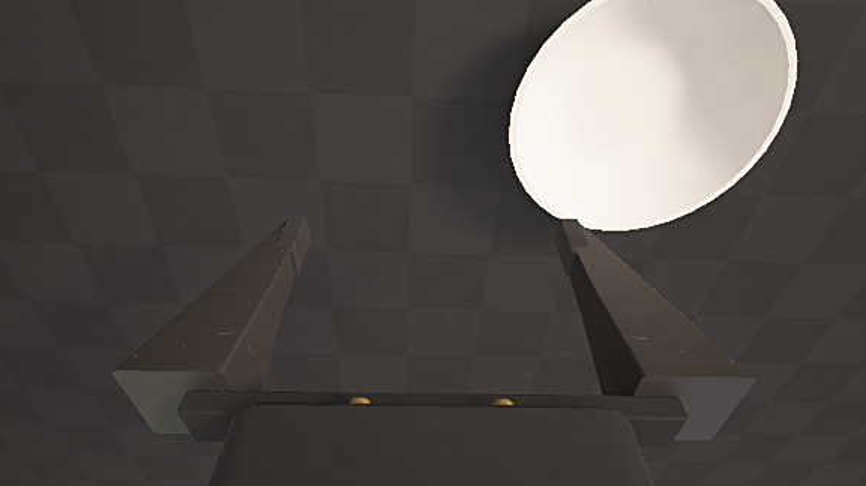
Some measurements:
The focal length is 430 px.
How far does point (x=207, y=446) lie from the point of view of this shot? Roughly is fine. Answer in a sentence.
Point (x=207, y=446) sits 15 inches from the camera.
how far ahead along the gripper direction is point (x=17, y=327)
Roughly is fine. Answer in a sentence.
The forward offset of point (x=17, y=327) from the gripper's fingertips along the gripper's axis is 2 inches.
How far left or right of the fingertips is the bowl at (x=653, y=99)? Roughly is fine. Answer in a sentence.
The lateral shift required before the jaws line up with the bowl is 4 inches right.
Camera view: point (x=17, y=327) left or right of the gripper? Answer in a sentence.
Relative to the end effector, point (x=17, y=327) falls on the left.
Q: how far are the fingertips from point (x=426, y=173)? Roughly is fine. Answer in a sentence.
Distance from the claw tips to point (x=426, y=173) is estimated at 3 inches.
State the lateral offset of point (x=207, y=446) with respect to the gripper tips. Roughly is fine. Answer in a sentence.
The left-right offset of point (x=207, y=446) with respect to the end effector is 8 inches left.
